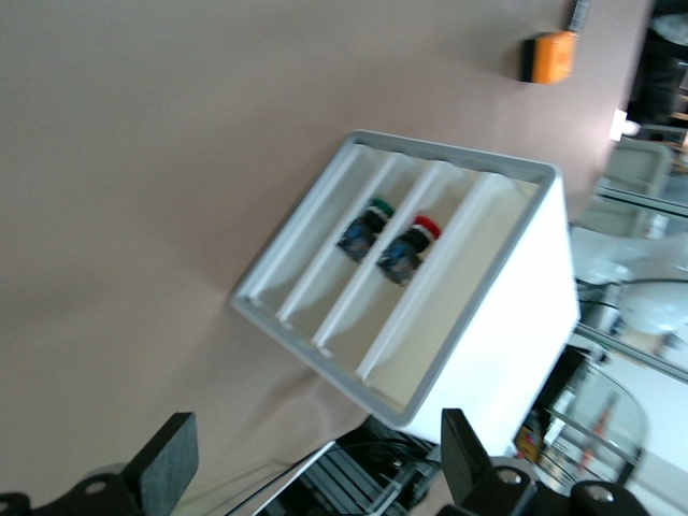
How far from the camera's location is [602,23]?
3.184 feet

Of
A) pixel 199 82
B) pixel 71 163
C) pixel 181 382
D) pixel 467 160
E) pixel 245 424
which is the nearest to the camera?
pixel 71 163

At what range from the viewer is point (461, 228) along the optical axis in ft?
1.391

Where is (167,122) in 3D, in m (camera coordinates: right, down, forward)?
(-0.177, -0.138, 0.406)

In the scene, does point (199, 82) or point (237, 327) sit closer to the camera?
point (199, 82)

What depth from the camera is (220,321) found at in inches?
21.17

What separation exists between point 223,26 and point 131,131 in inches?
5.43

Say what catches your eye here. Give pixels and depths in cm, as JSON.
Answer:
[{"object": "red-capped button", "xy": [414, 240], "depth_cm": 46.2}, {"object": "drawer", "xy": [403, 274], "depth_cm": 45.8}, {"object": "green-capped button", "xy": [367, 223], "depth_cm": 49.7}]

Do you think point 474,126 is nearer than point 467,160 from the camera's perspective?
No

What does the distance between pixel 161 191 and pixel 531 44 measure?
71.4 cm

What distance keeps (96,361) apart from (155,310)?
7.9cm

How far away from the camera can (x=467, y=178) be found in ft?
1.552

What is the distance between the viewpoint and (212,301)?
518 mm

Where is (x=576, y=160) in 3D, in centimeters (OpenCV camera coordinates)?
(64.6, -28.7, 116.5)

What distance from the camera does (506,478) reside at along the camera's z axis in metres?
0.103

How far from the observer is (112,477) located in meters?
0.109

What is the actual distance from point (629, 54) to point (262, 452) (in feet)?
4.485

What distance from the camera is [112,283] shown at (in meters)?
0.426
